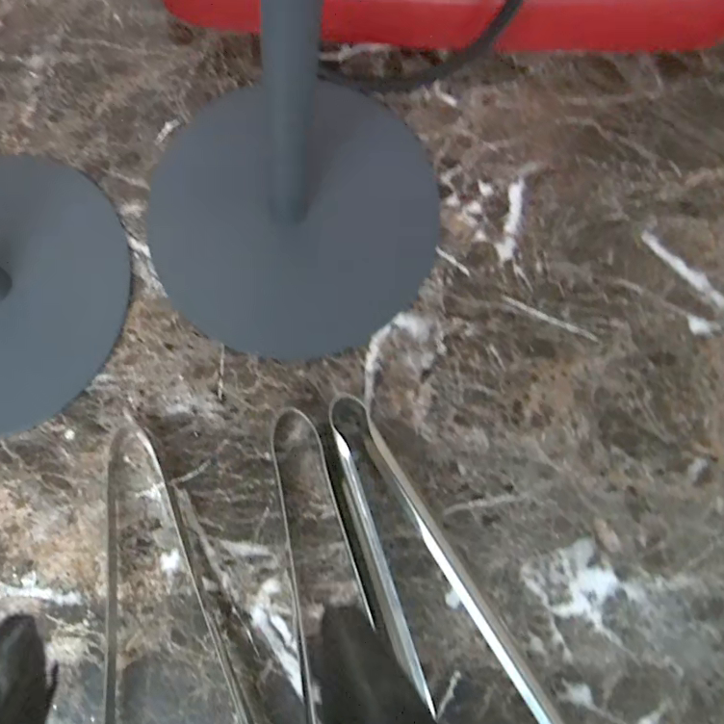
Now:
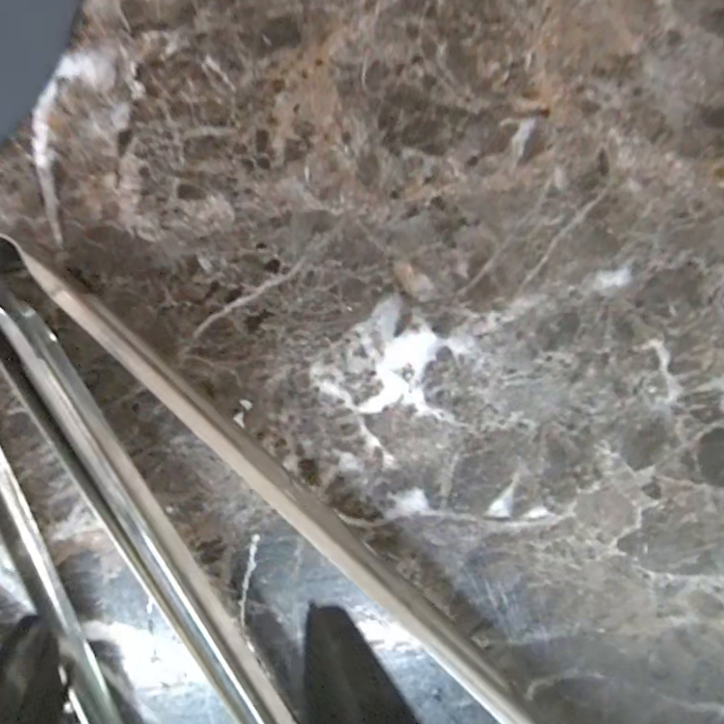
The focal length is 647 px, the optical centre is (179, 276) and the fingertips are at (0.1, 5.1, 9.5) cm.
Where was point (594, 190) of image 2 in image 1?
out of view
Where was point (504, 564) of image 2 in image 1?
out of view
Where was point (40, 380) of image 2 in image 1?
[352, 498]
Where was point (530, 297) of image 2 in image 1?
[689, 578]
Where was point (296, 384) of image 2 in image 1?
[509, 574]
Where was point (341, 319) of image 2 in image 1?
[550, 541]
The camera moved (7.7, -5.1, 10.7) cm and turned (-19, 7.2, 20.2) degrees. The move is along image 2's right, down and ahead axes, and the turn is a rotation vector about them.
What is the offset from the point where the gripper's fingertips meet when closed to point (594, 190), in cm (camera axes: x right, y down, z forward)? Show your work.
Same point in image 1: out of view, so can't triangulate
Estimated depth ≈ 16.4 cm
Right of the camera ≈ 10.5 cm
Down from the camera ≈ -2.0 cm
From the fingertips = (right, down, depth) - fingertips = (10.5, -2.0, 16.4) - (0.1, 5.1, 9.5) = (10.4, -7.1, 6.9) cm
If I closed now, would that point be between the fingertips? no
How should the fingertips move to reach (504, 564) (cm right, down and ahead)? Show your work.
Same point in image 1: out of view, so can't triangulate
Estimated depth ≈ 16.6 cm
Right of the camera ≈ 8.3 cm
Down from the camera ≈ 6.9 cm
From the fingertips = (right, down, depth) - fingertips = (8.3, 6.9, 16.6) - (0.1, 5.1, 9.5) = (8.2, 1.8, 7.1) cm
If I closed now, would that point be between the fingertips? no
